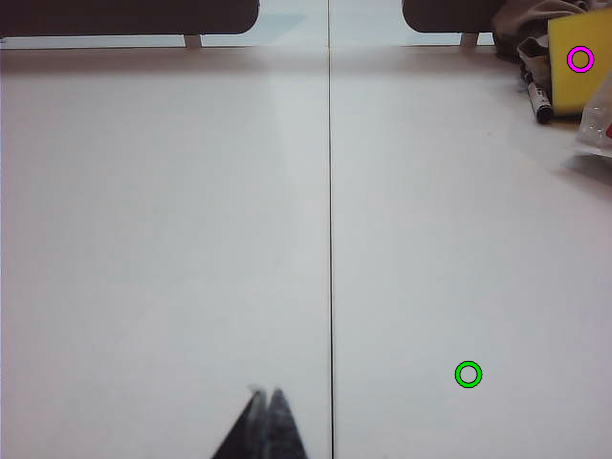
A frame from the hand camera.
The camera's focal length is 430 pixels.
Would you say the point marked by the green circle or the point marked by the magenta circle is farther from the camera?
the point marked by the magenta circle
